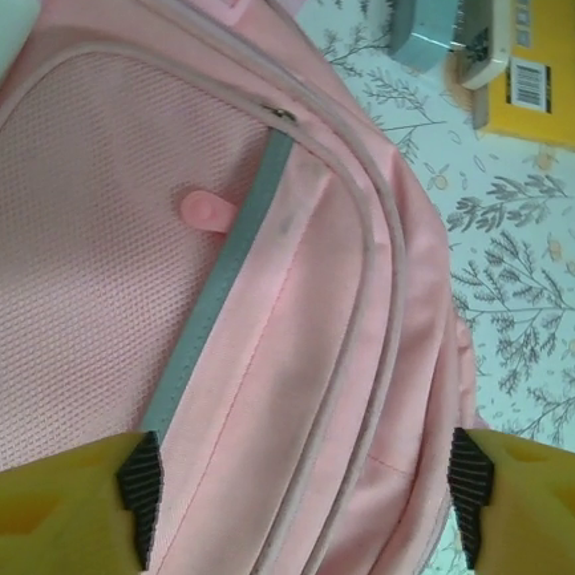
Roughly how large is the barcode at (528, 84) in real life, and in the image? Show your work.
Actual size ≈ 3.2 cm
Edges: (528, 61), (528, 108)
Size in the image = 108 - 61 = 47 px
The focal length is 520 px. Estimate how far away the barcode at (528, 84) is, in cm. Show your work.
Depth = focal length · actual size / size in the image = 520 · 3.2 / 47 = 35.4 cm
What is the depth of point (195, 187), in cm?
19.9
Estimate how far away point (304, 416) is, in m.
0.21
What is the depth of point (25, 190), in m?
0.18
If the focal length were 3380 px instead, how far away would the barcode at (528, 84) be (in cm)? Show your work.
Depth = focal length · actual size / size in the image = 3380 · 3.2 / 47 = 230.1 cm
